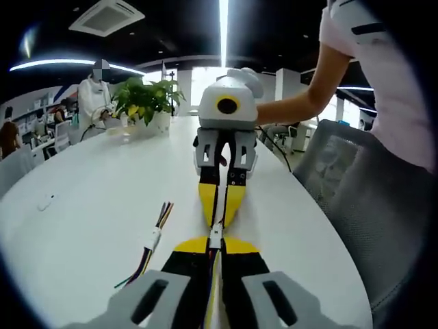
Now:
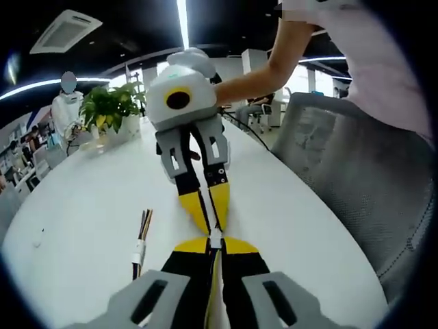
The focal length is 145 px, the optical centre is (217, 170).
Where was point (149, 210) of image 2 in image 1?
[170, 203]
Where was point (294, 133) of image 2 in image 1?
[316, 161]
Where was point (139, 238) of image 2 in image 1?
[157, 226]
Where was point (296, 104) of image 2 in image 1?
[323, 132]
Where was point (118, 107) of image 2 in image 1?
[152, 101]
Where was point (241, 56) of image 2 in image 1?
[275, 74]
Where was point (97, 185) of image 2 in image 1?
[119, 169]
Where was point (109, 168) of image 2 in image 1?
[133, 156]
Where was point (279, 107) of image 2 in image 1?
[305, 131]
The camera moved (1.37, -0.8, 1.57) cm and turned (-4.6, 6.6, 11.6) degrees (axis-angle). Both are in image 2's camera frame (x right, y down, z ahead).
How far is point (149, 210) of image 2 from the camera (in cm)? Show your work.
In image 1: (170, 203)
Lens distortion: too large to triangulate
Estimated depth ~ 19.9 cm
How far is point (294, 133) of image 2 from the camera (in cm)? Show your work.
In image 1: (316, 161)
Lens distortion: too large to triangulate
Estimated depth ~ 28.4 cm
